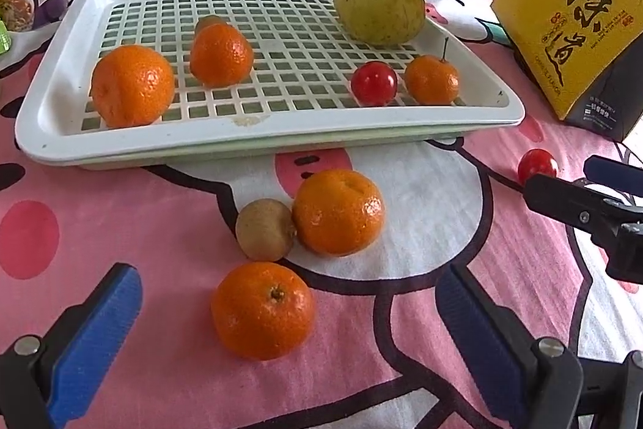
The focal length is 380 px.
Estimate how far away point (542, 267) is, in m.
0.17
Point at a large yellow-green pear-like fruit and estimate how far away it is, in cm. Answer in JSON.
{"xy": [379, 5], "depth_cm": 25.8}
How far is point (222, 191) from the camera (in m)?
0.18
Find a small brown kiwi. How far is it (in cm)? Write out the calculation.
Location: (264, 230)
Endpoints: (235, 230), (294, 230)
Apparent size = 294 - 235 = 59 px
Real size ≈ 2.5 cm
Depth = focal length × real size / apparent size = 380 × 2.5 / 59 = 16.1 cm
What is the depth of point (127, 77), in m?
0.16
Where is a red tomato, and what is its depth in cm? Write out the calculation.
Location: (373, 83)
Endpoints: (349, 83), (397, 83)
Apparent size = 397 - 349 = 48 px
Real size ≈ 3.0 cm
Depth = focal length × real size / apparent size = 380 × 3.0 / 48 = 23.8 cm
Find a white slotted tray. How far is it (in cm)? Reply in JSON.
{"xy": [68, 112], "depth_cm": 18.7}
